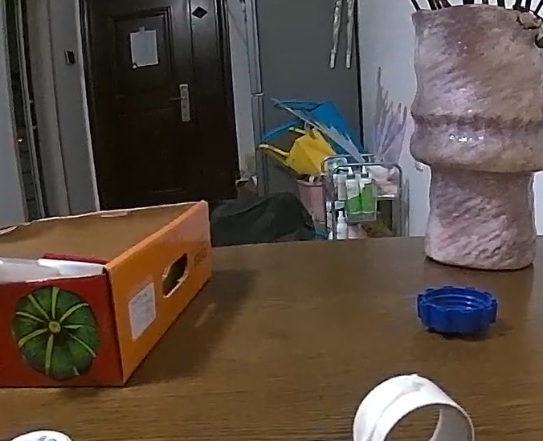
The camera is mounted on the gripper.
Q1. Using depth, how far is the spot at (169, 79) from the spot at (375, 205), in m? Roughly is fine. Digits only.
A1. 3.2

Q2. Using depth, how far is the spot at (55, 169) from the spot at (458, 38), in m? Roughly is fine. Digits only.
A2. 3.9

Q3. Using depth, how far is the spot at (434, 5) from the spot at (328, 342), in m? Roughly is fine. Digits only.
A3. 0.3

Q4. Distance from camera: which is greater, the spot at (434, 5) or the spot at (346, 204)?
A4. spot at (346, 204)

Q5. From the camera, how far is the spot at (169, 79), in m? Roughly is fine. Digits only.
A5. 4.7

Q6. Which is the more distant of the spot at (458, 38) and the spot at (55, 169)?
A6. spot at (55, 169)

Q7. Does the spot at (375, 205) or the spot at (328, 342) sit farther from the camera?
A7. spot at (375, 205)

